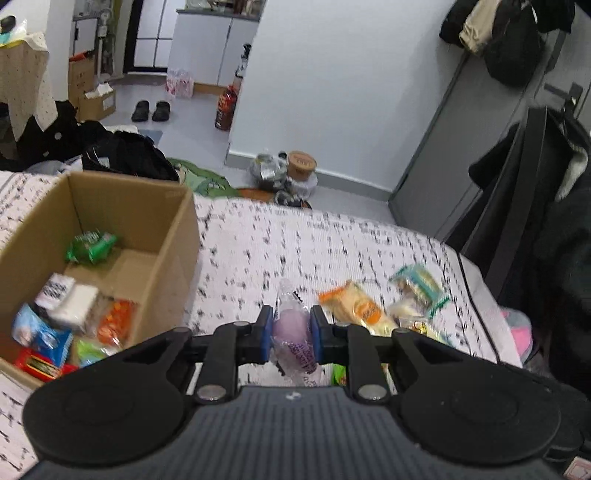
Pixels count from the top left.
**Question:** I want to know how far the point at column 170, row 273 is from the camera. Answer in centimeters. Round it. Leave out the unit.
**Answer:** 19

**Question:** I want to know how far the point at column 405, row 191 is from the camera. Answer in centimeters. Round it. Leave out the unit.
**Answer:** 137

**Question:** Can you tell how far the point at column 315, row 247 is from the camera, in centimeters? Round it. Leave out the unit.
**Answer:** 35

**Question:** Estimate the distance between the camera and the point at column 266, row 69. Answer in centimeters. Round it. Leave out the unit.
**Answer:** 101

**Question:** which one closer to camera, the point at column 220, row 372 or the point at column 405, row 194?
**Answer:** point at column 220, row 372

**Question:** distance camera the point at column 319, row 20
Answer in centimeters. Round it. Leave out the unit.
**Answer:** 85

